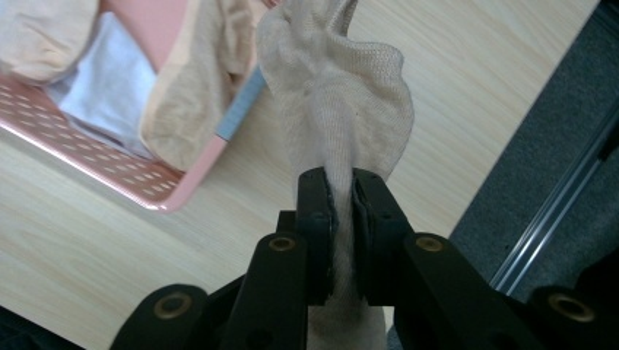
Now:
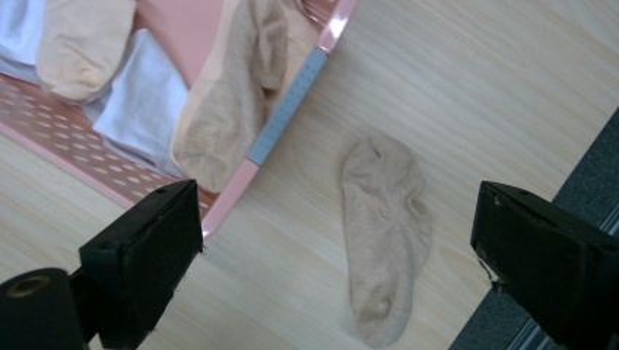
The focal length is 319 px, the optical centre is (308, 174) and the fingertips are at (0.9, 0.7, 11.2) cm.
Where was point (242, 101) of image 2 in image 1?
[209, 84]
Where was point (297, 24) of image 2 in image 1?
[260, 14]
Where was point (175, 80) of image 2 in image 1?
[143, 64]
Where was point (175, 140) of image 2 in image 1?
[144, 122]
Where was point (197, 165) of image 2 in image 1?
[166, 145]
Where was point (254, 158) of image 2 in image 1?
[222, 133]
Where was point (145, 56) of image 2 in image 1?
[112, 39]
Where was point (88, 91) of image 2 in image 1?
[52, 71]
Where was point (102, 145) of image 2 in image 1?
[68, 125]
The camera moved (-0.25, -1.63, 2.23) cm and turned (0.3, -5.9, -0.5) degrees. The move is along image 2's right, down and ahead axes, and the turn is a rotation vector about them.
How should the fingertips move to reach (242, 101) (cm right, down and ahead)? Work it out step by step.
In image 1: (209, 84)
Lens distortion: small
With the camera's turn undone = (209, 84) rotated by (-0.3, 5.9, 0.5) degrees = (245, 87)
Disparity in y = 87 - 101 = -14 px
Pixels from centre = 87 - 174 = -87 px
Depth = (focal length · move down - pixels from centre · move ahead) / disparity = (319 · (-1.63) - (-87) · 2.23) / (-14) = (-519.97 - (-194.01)) / (-14) = -325.96 / (-14) = 23.3 cm
Right of the camera = (x - centre x) · depth / focal length = (242 - 308) · 23.3 / 319 = -4.8 cm
Down from the camera = (y - centre y) · depth / focal length = (101 - 174) · 23.3 / 319 = -5.3 cm
From the fingertips = (right, down, depth) - fingertips = (-4.8, -5.3, 23.3) - (0.9, 0.7, 11.2) = (-5.7, -6.0, 12.1) cm
Between the fingers? no
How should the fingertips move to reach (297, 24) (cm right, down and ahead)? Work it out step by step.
In image 1: (260, 14)
Lens distortion: small
With the camera's turn undone = (260, 14) rotated by (-0.3, 5.9, 0.5) degrees = (295, 17)
Disparity in y = 17 - 24 = -7 px, too small to triangulate
Depth ≈ 25.8 cm
Right of the camera ≈ -1.0 cm
Down from the camera ≈ -12.3 cm
From the fingertips = (right, down, depth) - fingertips = (-1.0, -12.3, 25.8) - (0.9, 0.7, 11.2) = (-1.9, -13.0, 14.6) cm
Between the fingers? no
